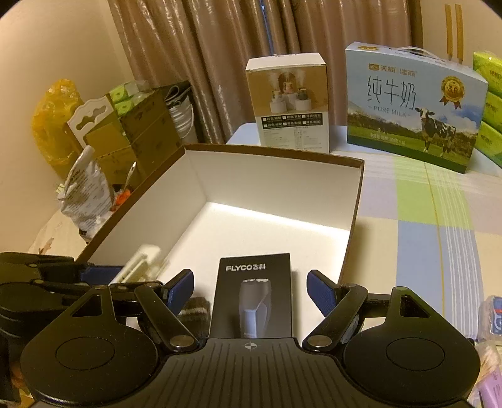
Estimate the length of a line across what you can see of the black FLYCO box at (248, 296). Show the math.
True span ≈ 7.5 cm
Edge pixels: (214, 297), (291, 295)
Span in pixels = √((291 - 214)² + (297 - 295)²) = 77 px
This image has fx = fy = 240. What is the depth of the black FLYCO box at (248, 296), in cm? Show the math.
Depth = focal length · true span / span in pixels = 240 · 7.5 / 77 = 23.4 cm
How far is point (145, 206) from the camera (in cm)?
27.4
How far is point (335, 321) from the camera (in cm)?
6.6
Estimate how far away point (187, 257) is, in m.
0.32
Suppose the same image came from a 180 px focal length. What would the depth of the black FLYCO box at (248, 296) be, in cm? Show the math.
Depth = focal length · true span / span in pixels = 180 · 7.5 / 77 = 17.5 cm
